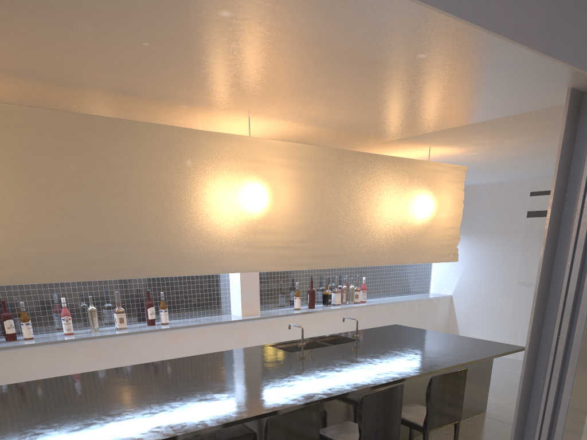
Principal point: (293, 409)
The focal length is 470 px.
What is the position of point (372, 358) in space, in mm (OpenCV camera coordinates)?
(340, -221, 2034)

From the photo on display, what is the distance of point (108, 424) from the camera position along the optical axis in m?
1.32

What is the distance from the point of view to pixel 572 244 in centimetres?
131

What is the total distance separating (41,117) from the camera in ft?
3.83

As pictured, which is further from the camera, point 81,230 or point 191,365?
point 191,365

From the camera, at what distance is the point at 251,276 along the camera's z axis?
9.18 ft

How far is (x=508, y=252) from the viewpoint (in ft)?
11.1

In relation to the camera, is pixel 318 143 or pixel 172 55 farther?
pixel 318 143

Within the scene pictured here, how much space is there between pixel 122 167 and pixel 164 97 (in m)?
0.22

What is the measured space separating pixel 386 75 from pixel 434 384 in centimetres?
90

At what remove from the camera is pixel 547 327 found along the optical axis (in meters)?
1.48

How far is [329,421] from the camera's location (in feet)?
5.90

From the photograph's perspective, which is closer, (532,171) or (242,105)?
(242,105)

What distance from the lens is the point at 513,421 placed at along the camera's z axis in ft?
5.12

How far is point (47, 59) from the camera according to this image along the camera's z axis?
1.02 m

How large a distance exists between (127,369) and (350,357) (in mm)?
929

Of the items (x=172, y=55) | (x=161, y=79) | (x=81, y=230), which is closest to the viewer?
(x=172, y=55)

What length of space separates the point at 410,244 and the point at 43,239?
1.46 m

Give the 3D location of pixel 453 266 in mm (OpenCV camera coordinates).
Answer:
(1282, -1144, 3775)

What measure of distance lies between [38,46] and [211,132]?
1.81 ft

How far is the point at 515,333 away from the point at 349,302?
126 cm

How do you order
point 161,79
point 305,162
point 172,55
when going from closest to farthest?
point 172,55 < point 161,79 < point 305,162

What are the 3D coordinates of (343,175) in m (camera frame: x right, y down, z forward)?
(0.18, -0.87, 1.75)
